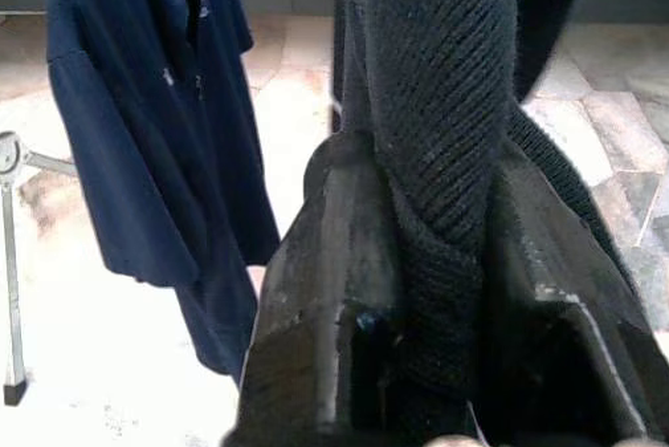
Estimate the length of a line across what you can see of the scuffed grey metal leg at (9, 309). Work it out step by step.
Real span ≈ 34.7 cm
Opposite edges: (0, 184), (16, 405)
Span in the image = √((16 − 0)² + (405 − 184)²) = 222 px
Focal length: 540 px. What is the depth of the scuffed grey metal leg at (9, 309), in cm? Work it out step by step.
Distance = focal length × real span / span in the image = 540 × 34.7 / 222 = 84.4 cm
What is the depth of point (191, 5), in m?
0.48
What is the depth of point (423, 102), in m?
0.06
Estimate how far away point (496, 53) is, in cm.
6.1
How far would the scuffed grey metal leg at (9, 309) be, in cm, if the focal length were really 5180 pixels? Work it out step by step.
Distance = focal length × real span / span in the image = 5180 × 34.7 / 222 = 809.7 cm
